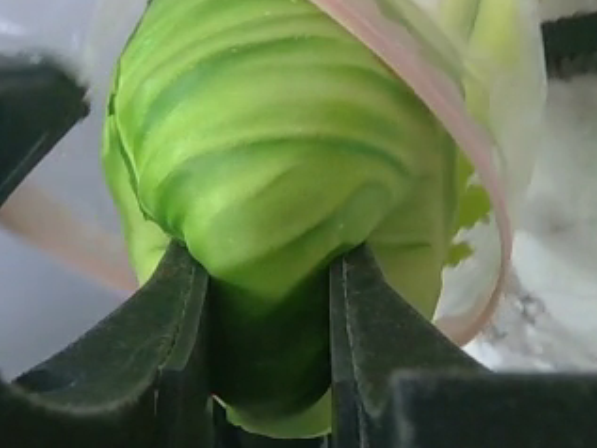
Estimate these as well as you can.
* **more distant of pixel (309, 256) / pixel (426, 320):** pixel (309, 256)
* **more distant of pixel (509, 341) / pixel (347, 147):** pixel (509, 341)
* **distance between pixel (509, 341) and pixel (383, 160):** 9.2 in
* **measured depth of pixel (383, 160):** 4.8 in
